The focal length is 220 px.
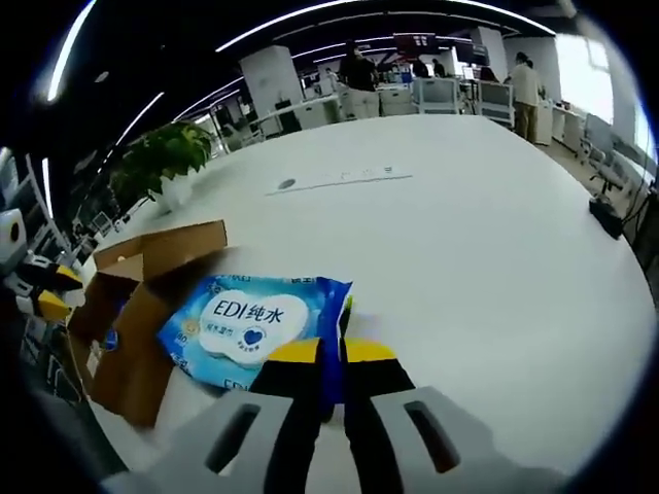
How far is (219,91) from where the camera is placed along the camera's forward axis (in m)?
4.275

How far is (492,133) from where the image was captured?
0.474m

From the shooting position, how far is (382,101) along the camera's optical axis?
7.391ft

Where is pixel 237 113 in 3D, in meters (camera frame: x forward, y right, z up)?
(4.786, -2.562, 3.559)

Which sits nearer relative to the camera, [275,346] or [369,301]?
[275,346]

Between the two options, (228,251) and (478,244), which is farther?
(228,251)

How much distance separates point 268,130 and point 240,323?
193.29 inches

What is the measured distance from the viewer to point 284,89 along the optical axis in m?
4.339

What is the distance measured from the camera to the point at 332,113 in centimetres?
278.1

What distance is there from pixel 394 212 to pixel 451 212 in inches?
3.15

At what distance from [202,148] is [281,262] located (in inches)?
21.84

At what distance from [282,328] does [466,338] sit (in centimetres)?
15.0

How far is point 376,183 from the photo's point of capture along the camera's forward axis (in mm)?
358

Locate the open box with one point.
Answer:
[134,309]

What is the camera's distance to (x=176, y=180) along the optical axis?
1.821 feet

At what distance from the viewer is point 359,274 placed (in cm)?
22.4

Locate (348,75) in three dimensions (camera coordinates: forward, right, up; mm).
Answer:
(1945, 204, 1930)

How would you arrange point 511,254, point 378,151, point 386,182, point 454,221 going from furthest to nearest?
1. point 378,151
2. point 386,182
3. point 454,221
4. point 511,254
